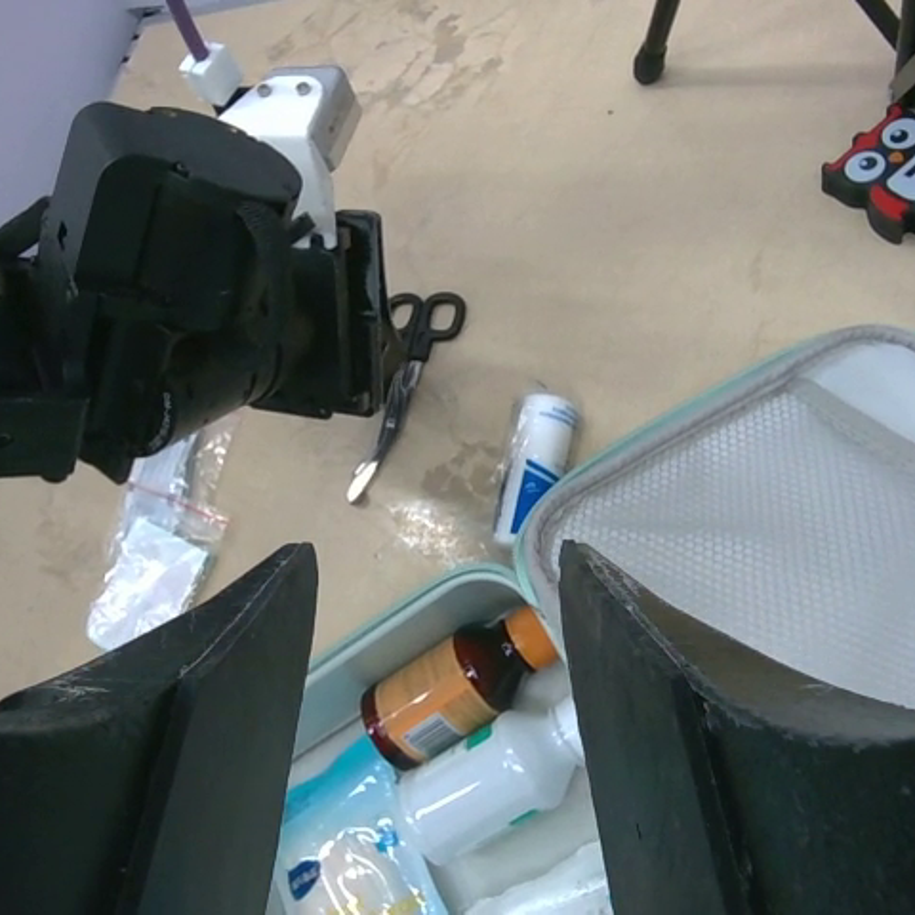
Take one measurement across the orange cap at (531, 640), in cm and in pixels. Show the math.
True span ≈ 2.9 cm
Edge pixels: (515, 612), (547, 666)
Apparent span = √((547 − 515)² + (666 − 612)²) = 63 px
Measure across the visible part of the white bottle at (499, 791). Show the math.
True span ≈ 4.2 cm
Edge pixels: (470, 735), (516, 823)
Apparent span = √((516 − 470)² + (823 − 735)²) = 99 px
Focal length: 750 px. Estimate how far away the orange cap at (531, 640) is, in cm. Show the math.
Depth = focal length × true span ÷ apparent span = 750 × 2.9 ÷ 63 = 34.5 cm
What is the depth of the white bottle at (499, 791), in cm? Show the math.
Depth = focal length × true span ÷ apparent span = 750 × 4.2 ÷ 99 = 31.8 cm
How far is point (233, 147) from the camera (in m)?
0.244
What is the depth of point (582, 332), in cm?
43.1
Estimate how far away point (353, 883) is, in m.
0.366
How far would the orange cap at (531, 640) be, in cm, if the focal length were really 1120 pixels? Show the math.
Depth = focal length × true span ÷ apparent span = 1120 × 2.9 ÷ 63 = 51.6 cm
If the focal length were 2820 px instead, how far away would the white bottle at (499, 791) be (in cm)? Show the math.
Depth = focal length × true span ÷ apparent span = 2820 × 4.2 ÷ 99 = 119.6 cm
